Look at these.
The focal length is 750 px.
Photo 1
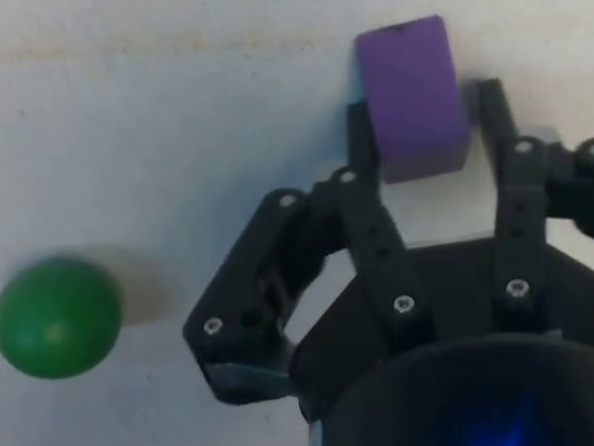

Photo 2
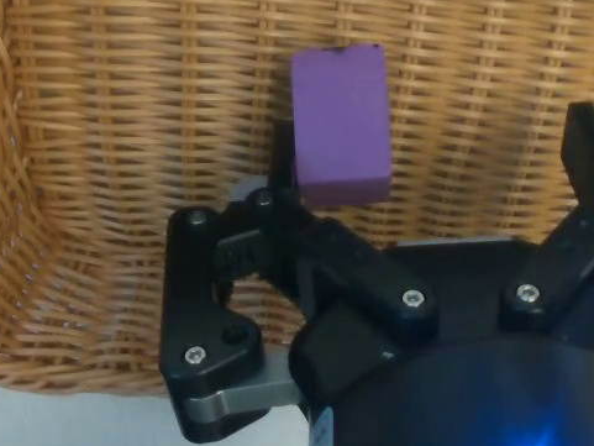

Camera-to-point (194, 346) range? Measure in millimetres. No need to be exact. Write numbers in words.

one hundred forty-four millimetres

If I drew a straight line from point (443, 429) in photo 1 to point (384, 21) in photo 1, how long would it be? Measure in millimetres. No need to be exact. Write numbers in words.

one hundred fifty-eight millimetres

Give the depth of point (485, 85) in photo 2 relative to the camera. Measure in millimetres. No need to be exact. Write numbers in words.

two hundred sixty-six millimetres

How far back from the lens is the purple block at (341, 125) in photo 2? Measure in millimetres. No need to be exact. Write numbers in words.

two hundred twelve millimetres

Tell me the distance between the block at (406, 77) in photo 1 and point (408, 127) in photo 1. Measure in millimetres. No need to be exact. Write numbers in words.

fifteen millimetres

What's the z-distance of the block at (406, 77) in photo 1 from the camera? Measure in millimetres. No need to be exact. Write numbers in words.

two hundred twenty-nine millimetres

